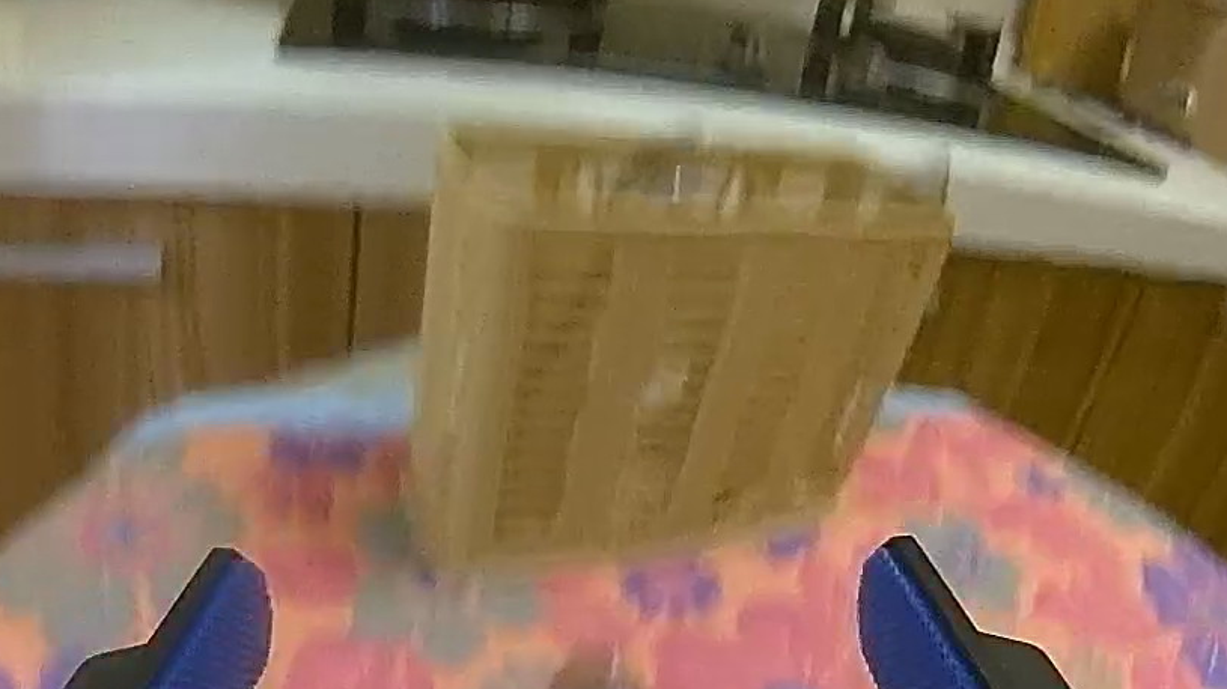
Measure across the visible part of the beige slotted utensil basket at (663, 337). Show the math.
Actual span: about 15.2 cm
Opposite edges: (664, 546), (696, 147)
Span in the image = sqrt((696 - 664)^2 + (546 - 147)^2) = 400 px
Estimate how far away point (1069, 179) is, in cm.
58.4
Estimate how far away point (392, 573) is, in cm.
31.7
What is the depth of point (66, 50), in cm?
47.0
